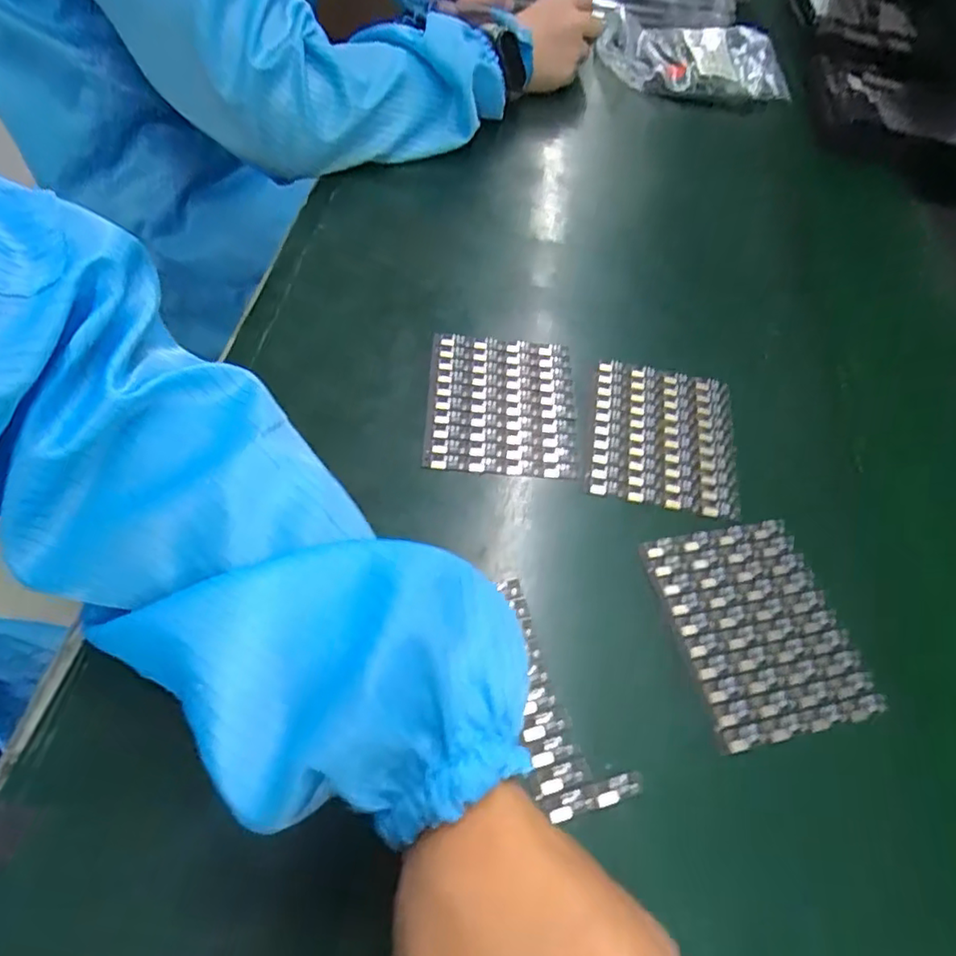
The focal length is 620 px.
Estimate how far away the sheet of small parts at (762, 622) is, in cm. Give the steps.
Opposite edges: (719, 528), (807, 733)
True size ~ 10.5 cm
Size in the image = sqrt((807 - 719)**2 + (733 - 528)**2) = 223 px
Depth = focal length * true size / size in the image = 620 * 10.5 / 223 = 29.2 cm
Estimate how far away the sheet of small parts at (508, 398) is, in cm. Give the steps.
Opposite edges: (426, 413), (576, 412)
True size ~ 8.5 cm
Size in the image = sqrt((576 - 426)**2 + (413 - 412)**2) = 150 px
Depth = focal length * true size / size in the image = 620 * 8.5 / 150 = 35.1 cm
